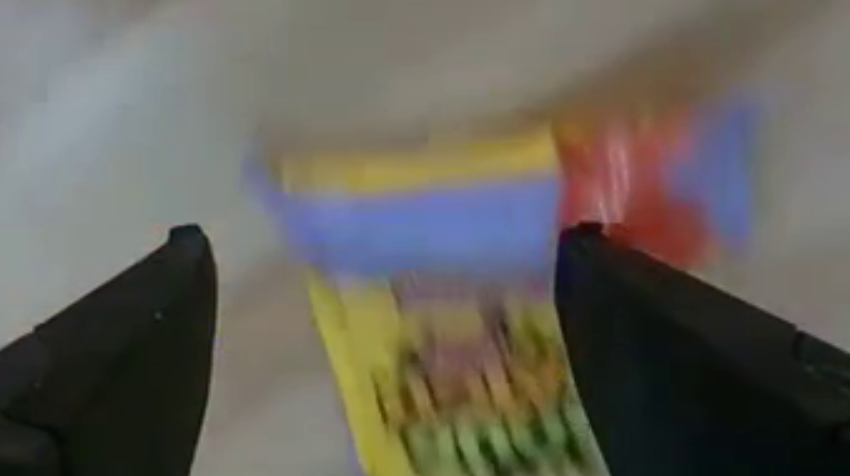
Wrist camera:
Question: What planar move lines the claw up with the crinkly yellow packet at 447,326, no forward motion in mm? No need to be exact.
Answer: right by 12 / down by 23

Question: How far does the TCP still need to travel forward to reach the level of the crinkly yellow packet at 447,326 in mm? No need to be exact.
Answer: 19

